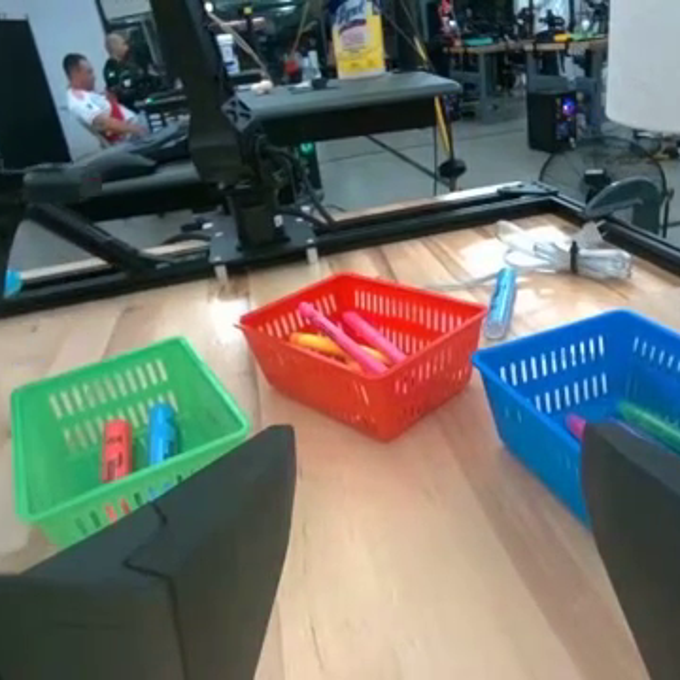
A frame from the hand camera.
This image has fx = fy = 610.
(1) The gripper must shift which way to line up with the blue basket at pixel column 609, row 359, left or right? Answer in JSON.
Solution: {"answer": "right"}
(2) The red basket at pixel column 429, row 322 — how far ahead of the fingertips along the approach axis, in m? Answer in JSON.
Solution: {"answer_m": 0.334}
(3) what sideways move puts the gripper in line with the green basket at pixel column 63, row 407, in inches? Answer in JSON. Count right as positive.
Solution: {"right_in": -8.8}
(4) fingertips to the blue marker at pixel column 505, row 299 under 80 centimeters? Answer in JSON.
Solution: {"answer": true}
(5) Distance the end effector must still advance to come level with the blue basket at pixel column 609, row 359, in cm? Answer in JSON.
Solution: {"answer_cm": 26.3}
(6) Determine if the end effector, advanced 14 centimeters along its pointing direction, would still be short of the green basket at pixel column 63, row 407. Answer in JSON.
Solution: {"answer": true}
